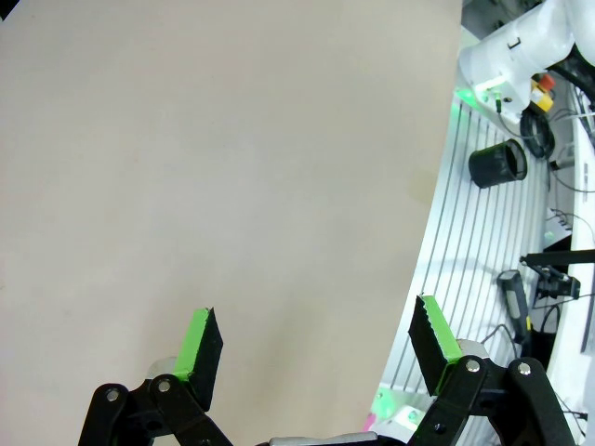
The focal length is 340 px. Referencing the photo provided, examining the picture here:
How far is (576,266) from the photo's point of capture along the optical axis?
593 millimetres

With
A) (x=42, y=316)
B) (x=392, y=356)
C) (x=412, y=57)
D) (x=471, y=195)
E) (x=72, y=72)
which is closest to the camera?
(x=42, y=316)

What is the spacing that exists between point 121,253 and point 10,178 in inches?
5.98

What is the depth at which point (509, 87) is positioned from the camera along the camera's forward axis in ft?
1.97

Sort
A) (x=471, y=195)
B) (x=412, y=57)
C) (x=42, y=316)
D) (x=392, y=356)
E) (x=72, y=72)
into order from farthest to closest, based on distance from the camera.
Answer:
(x=471, y=195) → (x=392, y=356) → (x=412, y=57) → (x=72, y=72) → (x=42, y=316)

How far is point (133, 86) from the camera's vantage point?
0.30 meters

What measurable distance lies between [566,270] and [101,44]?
0.95 meters

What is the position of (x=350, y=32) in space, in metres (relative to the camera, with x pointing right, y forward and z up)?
(0.071, 0.397, 0.262)

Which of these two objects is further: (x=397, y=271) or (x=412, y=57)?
(x=412, y=57)

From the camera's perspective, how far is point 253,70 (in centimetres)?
34.7

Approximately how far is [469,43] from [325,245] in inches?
26.88

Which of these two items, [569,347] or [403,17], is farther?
[569,347]

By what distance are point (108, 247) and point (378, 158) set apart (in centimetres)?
31.0

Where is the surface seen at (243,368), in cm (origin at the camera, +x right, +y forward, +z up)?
(-5.3, 31.1, -13.9)

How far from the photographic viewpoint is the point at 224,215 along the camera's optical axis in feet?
1.06

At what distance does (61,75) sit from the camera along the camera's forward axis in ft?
0.91

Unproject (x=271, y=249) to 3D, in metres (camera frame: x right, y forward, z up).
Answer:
(-0.026, 0.333, -0.021)

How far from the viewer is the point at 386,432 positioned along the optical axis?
0.47 metres

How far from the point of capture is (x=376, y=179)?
0.38 metres

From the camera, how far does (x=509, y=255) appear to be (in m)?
0.64

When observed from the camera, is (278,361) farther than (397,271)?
No

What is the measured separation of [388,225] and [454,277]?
0.959 ft

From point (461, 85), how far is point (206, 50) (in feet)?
1.85
